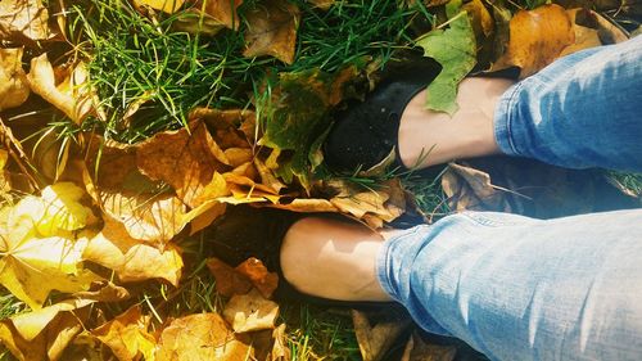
What distance separates the black flat shoe at column 263, row 247 from the orange leaf at column 536, row 39?
Answer: 409 millimetres
What distance separates the yellow leaf at column 132, row 256 from the spot at pixel column 374, row 181?
Answer: 297 millimetres
What distance separates the spot at pixel column 453, row 225 from the fallen leaf at column 131, row 193?
Answer: 373 millimetres
What distance separates the spot at pixel column 380, row 135 from the spot at pixel column 285, row 32?
Answer: 163 millimetres
How far is the fallen leaf at column 131, row 193 from where the picture was taken?
Answer: 1071 millimetres
